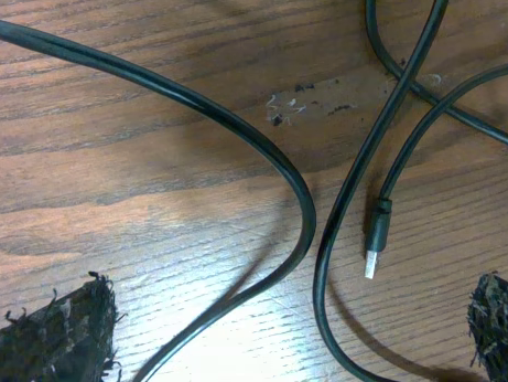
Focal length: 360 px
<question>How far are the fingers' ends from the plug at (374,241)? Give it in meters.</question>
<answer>0.078 m</answer>
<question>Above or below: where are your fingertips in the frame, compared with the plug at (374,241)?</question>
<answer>below</answer>
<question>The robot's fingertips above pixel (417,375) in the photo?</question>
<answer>yes</answer>
